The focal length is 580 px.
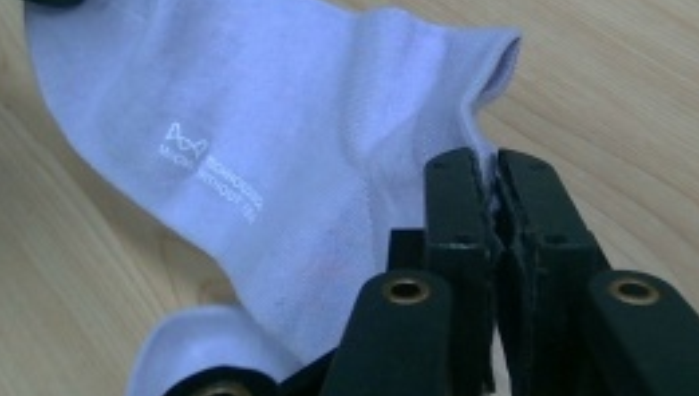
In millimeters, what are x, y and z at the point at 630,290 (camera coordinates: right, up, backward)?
(34, -11, -67)

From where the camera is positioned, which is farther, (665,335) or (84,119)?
(84,119)

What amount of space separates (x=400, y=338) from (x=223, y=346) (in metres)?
0.14

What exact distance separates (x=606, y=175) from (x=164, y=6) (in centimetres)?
15.5

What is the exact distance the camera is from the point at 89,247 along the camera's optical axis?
231mm

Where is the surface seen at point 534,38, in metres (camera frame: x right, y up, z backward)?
(0.079, 0.068, -0.238)

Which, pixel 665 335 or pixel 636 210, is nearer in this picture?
pixel 665 335

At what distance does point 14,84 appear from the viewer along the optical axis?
0.946ft

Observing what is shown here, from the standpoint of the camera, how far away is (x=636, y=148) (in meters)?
0.20

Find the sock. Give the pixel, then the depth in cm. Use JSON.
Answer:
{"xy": [228, 121], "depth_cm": 16.9}

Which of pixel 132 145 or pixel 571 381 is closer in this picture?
pixel 571 381

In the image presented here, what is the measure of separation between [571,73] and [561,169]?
4.7 cm

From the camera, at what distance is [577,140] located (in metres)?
0.21

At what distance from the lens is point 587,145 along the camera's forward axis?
0.21 meters

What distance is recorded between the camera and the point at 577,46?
0.23 meters

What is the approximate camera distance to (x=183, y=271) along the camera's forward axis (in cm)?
21.7

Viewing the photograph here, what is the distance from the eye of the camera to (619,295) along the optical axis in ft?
0.22

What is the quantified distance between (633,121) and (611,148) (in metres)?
0.01
